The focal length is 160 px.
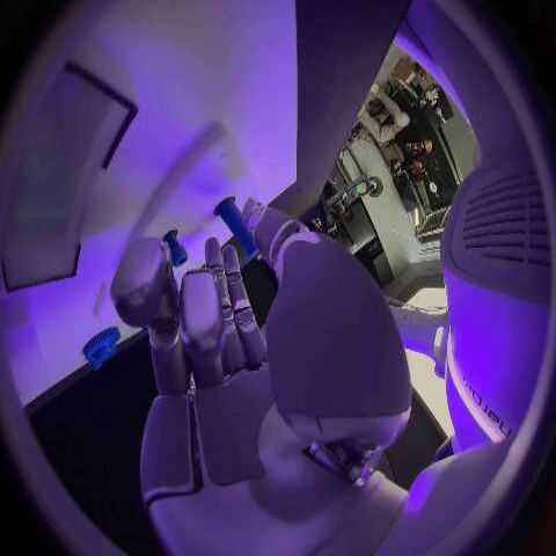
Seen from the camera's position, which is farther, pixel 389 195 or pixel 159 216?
pixel 389 195

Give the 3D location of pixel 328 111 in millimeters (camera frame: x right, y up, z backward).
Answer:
(51, 125, -109)

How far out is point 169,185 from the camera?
0.070m

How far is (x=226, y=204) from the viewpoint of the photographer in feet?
0.403

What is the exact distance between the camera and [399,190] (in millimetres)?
2075

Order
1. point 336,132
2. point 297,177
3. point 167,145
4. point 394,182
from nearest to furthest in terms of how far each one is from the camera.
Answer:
point 167,145 → point 336,132 → point 297,177 → point 394,182

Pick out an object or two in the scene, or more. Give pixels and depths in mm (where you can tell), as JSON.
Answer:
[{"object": "blue peg", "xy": [236, 224], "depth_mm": 122}, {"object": "blue toothed wheel", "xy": [102, 345]}, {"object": "board", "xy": [175, 104]}]

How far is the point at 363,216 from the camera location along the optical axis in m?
1.252

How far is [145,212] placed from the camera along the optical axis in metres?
0.069

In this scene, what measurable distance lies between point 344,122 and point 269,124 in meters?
0.124

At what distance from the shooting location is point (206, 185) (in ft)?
0.309

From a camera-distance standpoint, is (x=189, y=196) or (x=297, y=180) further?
(x=297, y=180)

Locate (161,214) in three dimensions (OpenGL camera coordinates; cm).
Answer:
(-7.2, 3.2, -8.1)

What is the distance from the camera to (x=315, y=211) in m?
0.575

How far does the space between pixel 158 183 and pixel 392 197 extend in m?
3.267

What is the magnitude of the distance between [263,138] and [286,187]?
0.404 feet

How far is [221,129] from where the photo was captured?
6.7 cm

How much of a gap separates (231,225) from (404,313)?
46.7 centimetres
